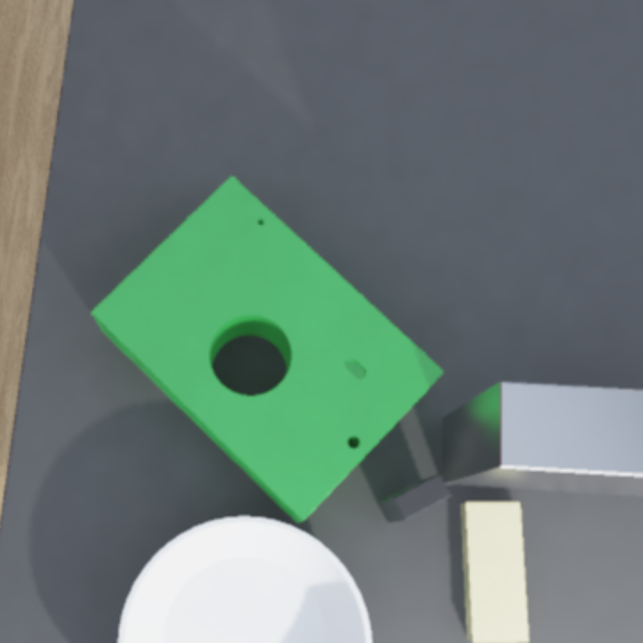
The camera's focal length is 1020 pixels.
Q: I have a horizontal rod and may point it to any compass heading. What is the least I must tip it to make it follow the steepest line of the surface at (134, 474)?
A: 0°
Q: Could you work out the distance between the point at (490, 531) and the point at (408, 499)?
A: 8.5 centimetres
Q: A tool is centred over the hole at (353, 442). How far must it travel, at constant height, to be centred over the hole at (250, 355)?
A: 8.4 centimetres
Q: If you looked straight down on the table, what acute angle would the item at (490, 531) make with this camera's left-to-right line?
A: 89°
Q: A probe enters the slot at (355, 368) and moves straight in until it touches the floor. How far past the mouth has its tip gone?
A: 0.5 centimetres
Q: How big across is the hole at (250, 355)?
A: 5.2 centimetres
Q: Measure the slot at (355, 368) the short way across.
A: 0.8 centimetres
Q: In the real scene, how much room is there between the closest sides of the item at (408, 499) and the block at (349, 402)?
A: 2.9 centimetres
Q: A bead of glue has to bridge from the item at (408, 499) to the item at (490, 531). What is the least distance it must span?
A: 2.1 centimetres
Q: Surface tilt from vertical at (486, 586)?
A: 90°
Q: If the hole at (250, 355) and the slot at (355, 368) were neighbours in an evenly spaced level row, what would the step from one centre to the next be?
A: 6.6 centimetres
